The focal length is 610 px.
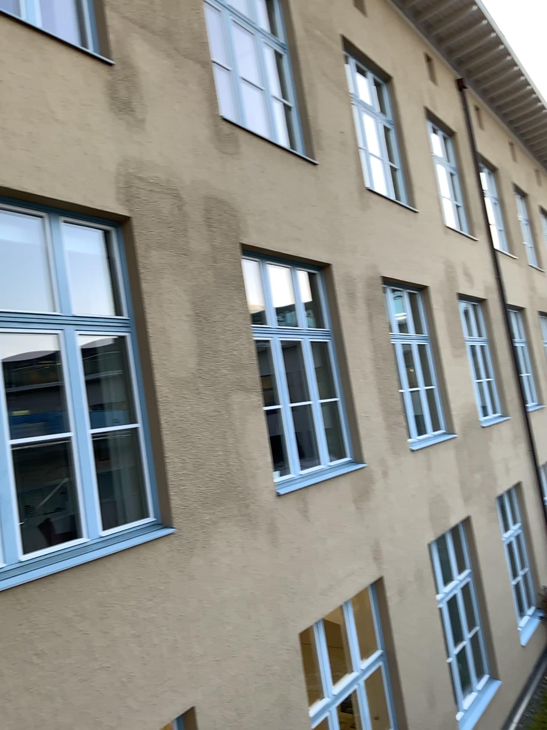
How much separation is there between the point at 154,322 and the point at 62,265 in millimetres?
830

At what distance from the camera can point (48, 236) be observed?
4340mm

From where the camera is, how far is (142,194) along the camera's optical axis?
491cm

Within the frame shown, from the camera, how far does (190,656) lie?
452 centimetres

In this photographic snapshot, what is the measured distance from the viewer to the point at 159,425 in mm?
4781

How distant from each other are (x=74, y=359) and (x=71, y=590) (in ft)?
5.07

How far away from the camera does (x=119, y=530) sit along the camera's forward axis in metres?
4.38

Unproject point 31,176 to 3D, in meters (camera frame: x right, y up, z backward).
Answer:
(-1.65, 1.23, -4.14)

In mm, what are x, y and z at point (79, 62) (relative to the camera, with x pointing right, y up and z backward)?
(-1476, 2256, -4652)

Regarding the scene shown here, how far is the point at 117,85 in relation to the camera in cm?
488

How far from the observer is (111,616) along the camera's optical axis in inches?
160

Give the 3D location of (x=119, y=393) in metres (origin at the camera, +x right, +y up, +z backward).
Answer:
(-1.19, -0.28, -4.72)

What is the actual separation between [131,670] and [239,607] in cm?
110

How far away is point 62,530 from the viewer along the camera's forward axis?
404 centimetres

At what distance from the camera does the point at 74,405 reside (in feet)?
14.0
